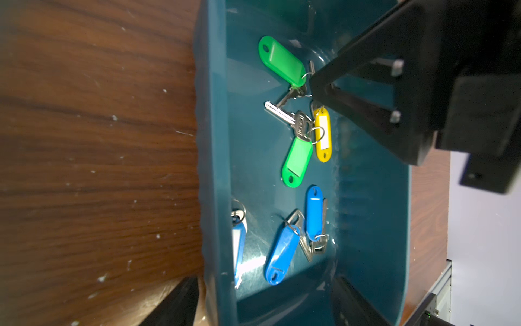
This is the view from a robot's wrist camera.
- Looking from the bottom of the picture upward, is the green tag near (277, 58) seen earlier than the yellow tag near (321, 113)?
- No
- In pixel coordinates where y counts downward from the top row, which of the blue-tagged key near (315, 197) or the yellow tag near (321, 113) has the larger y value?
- The blue-tagged key
